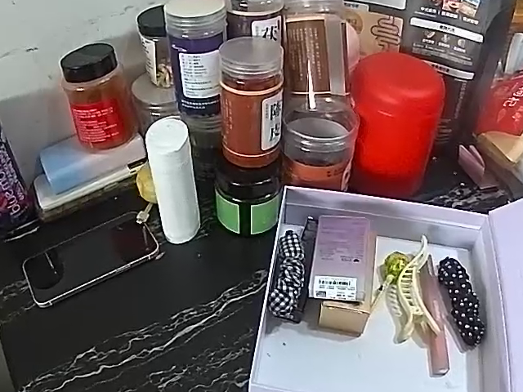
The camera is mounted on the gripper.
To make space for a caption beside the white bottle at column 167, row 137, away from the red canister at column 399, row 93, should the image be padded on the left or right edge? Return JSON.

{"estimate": "left"}

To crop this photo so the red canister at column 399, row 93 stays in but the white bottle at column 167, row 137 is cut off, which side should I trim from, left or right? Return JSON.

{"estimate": "left"}

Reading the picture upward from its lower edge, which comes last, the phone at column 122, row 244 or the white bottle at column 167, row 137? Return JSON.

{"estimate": "the white bottle"}

